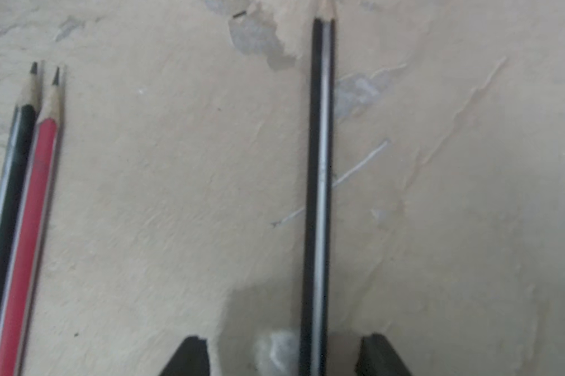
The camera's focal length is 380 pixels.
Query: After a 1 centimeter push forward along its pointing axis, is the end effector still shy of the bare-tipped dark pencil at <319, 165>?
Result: Yes.
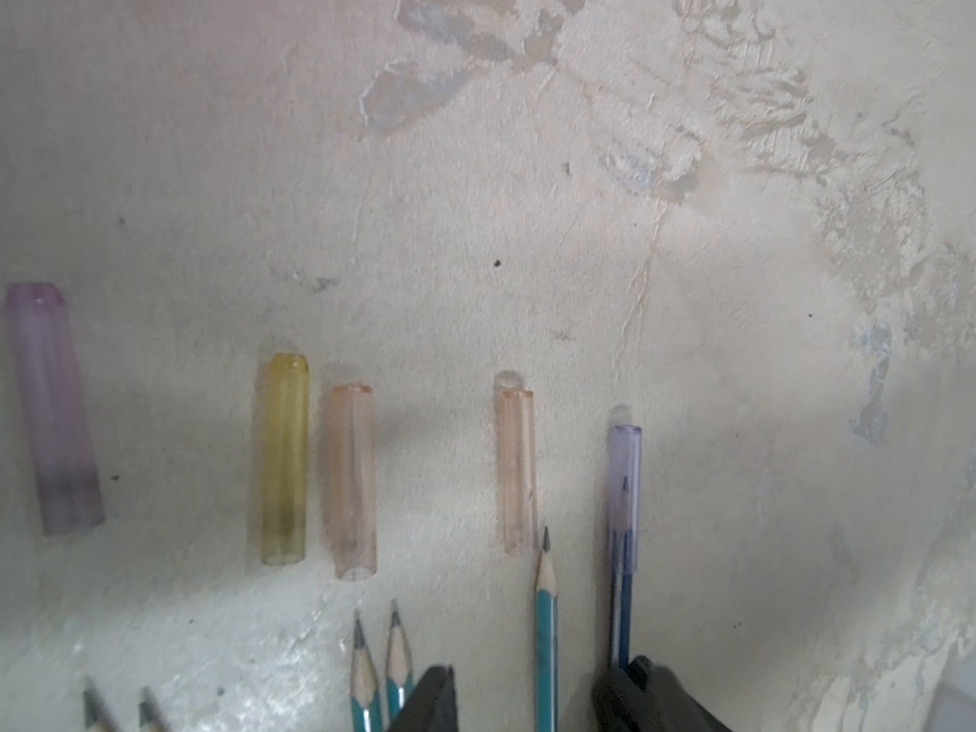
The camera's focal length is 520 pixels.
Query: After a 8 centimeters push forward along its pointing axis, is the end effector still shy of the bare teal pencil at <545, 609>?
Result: No.
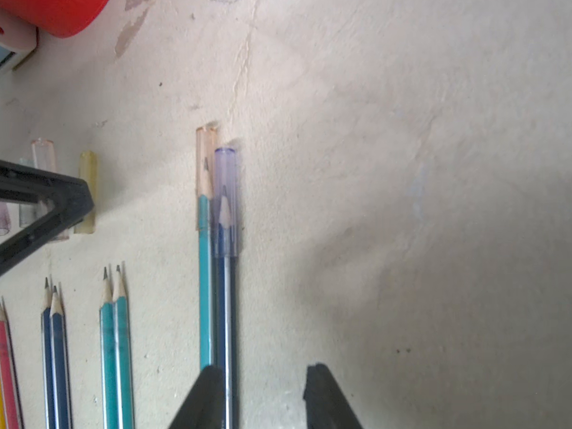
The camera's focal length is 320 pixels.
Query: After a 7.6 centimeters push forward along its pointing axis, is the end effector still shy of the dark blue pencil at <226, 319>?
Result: No.
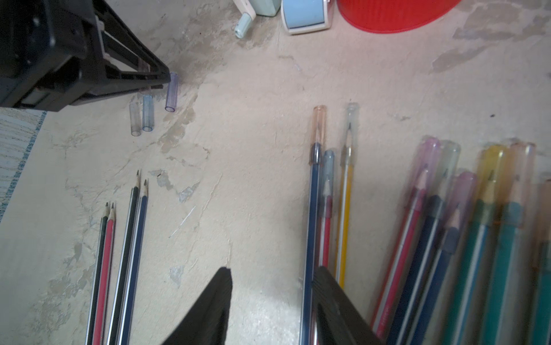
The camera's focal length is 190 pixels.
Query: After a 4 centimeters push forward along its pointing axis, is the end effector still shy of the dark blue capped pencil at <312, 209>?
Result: Yes.
